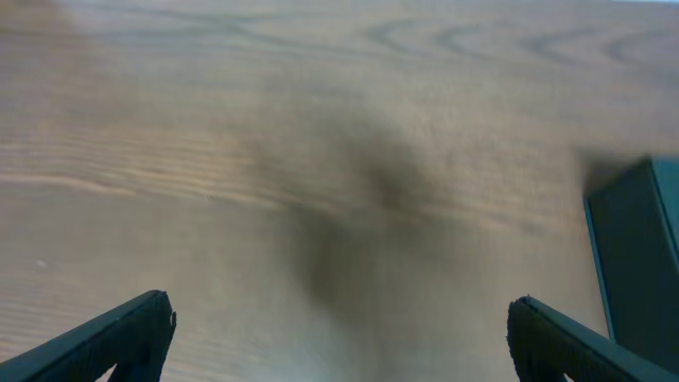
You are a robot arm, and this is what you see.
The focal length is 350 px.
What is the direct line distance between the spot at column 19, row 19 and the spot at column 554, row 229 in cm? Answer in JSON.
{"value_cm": 72.4}
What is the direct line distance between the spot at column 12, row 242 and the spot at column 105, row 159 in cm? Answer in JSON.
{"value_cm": 11.3}
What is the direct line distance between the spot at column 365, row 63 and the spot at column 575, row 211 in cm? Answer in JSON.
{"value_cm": 27.8}
